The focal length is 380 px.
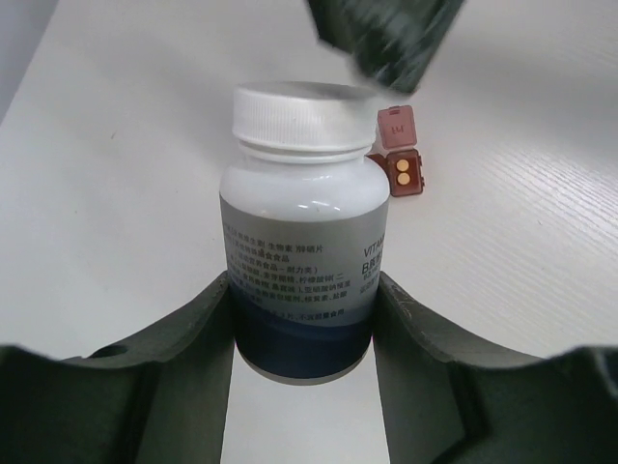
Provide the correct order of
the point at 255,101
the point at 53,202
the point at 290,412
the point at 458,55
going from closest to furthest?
1. the point at 255,101
2. the point at 458,55
3. the point at 290,412
4. the point at 53,202

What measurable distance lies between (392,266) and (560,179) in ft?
0.50

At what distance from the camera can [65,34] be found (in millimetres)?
466

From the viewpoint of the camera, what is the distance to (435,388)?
70mm

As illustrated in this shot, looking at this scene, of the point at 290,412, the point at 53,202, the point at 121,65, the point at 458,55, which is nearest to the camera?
the point at 458,55

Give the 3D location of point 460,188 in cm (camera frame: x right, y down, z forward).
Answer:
(12.7, -4.0, 32.3)

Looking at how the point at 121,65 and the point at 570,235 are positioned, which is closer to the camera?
the point at 570,235

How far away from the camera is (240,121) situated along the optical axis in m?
0.09

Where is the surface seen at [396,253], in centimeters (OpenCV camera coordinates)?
(7.6, 1.7, 33.9)

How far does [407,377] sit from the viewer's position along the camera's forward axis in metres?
0.09

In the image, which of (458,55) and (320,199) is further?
(458,55)

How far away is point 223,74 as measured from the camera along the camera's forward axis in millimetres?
394

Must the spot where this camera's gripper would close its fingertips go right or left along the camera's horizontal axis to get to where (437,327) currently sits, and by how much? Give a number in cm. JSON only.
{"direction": "right", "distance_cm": 3.2}

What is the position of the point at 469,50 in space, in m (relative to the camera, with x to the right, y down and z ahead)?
(0.135, -0.157, 0.320)

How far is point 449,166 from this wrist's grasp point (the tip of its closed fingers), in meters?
0.23

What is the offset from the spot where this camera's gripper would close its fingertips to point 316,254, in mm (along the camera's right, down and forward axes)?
(3, -13, -51)

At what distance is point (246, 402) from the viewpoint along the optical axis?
38.6cm

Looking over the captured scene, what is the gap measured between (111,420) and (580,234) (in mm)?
341

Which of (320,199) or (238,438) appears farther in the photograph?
(238,438)

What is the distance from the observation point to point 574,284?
11.67 inches

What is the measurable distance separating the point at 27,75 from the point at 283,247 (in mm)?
572

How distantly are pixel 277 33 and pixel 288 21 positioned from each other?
15 mm

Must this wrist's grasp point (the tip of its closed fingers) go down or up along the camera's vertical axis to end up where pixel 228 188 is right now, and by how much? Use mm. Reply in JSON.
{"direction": "up", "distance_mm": 30}

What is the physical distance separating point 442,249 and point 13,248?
21.06 inches

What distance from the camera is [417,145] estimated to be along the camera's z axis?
0.33m

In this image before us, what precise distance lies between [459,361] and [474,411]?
1.2cm

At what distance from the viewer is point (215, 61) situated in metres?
0.40
